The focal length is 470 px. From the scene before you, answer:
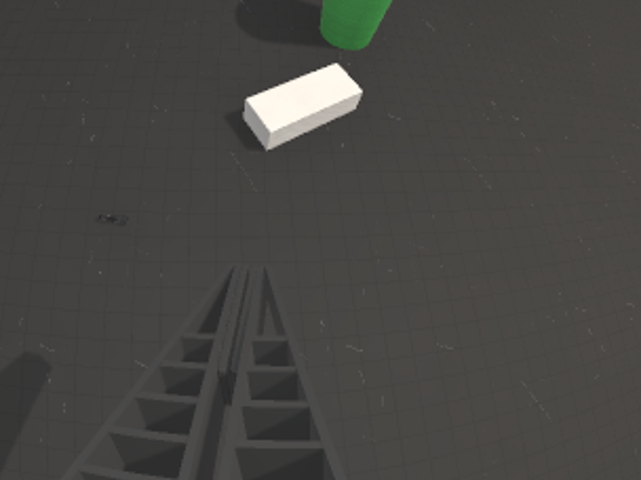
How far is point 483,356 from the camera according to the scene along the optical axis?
0.284 m

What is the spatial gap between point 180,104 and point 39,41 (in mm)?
146

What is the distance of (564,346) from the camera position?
29.8cm

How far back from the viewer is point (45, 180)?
0.269m

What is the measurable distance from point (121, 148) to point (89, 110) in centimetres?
4.3

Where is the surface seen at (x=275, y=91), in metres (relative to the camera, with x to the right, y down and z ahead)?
(-0.032, -0.102, 0.308)

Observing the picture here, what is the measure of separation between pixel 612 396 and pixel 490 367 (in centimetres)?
11.1

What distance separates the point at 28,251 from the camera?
9.80 inches

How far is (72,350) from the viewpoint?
9.24 inches

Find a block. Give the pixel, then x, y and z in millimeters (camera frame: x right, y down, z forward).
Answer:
[300,106], at (-14, -91, 307)

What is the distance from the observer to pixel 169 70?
32.4cm

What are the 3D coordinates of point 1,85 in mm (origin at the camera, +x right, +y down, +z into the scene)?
(-249, -107, 286)

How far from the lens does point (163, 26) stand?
1.120ft

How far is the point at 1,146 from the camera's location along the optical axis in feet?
0.882
